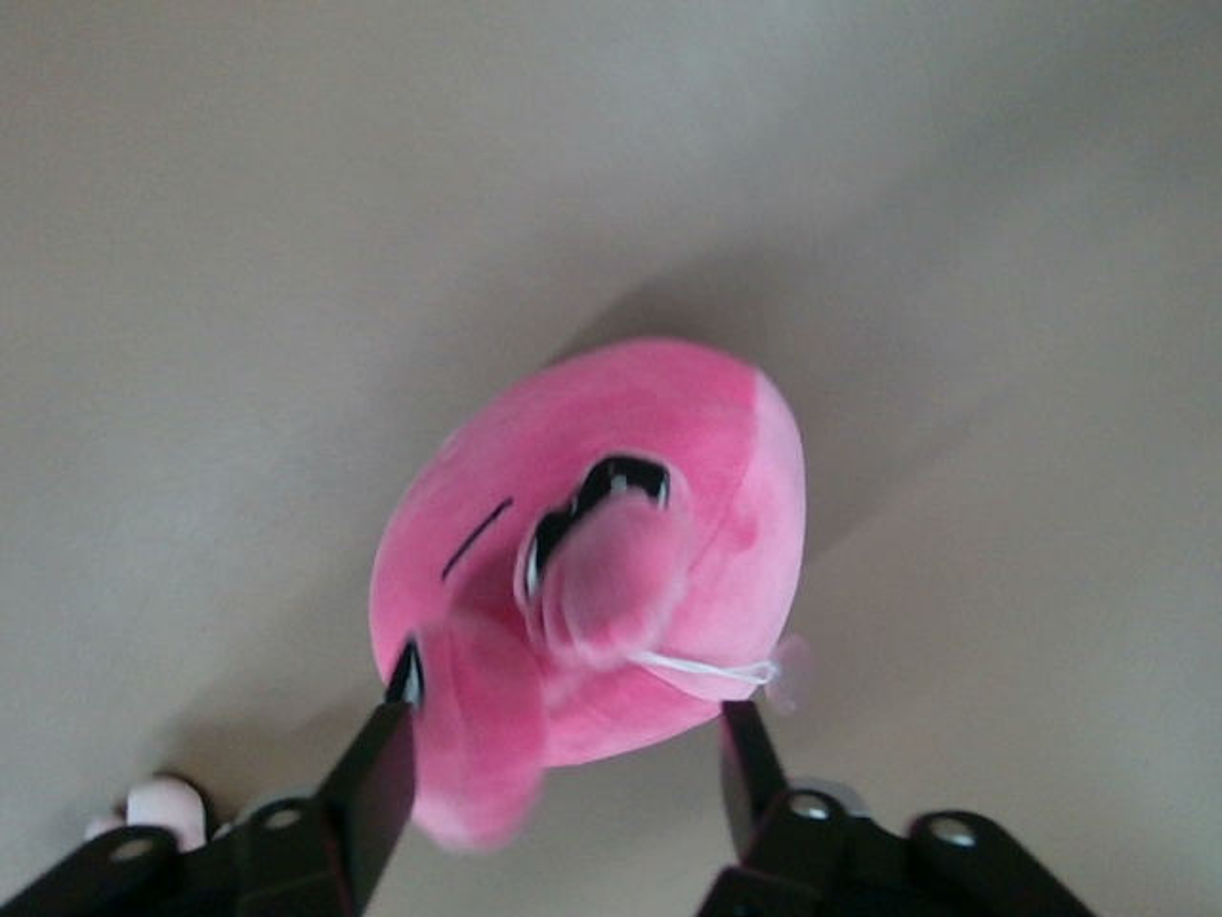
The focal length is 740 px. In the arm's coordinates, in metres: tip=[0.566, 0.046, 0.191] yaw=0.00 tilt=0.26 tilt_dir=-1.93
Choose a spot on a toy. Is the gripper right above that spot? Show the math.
Toy: at (594, 556)
Going straight down, the gripper lands at: (579, 670)
Gap right in the image ≈ 0.004 m
Gap up in the image ≈ 0.029 m
Image right, in the arm's axes = (cos(yaw), sin(yaw)) = (cos(0.00), sin(0.00)) = (1.000, 0.000)
Image up, in the arm's axes = (-sin(yaw), cos(yaw)) = (0.000, 1.000)
Move = gap right * image right + gap up * image up = 0.004 * (1.000, 0.000) + 0.029 * (0.000, 1.000) = (0.004, 0.029) m
Target = tip + move = (0.566, 0.046) + (0.004, 0.029) = (0.570, 0.075) m
Distance to move = sqrt(0.004^2 + 0.029^2) = 0.029 m
Lined up (within 0.02 m)? 0.029 >= 0.02, so no
